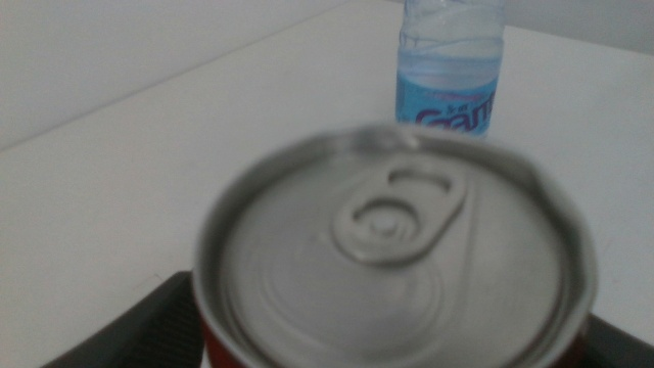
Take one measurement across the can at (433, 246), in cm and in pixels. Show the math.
Actual size ≈ 21.8 cm
Opposite edges: (197, 246), (591, 246)
Size in pixels = 591 - 197 = 394 px
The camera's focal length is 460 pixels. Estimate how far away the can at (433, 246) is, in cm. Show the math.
Depth = focal length * actual size / size in pixels = 460 * 21.8 / 394 = 25.5 cm
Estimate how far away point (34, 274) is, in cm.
26.0
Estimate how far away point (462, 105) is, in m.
0.285
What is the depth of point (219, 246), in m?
0.264
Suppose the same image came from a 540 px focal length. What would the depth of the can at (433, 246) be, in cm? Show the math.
Depth = focal length * actual size / size in pixels = 540 * 21.8 / 394 = 29.9 cm
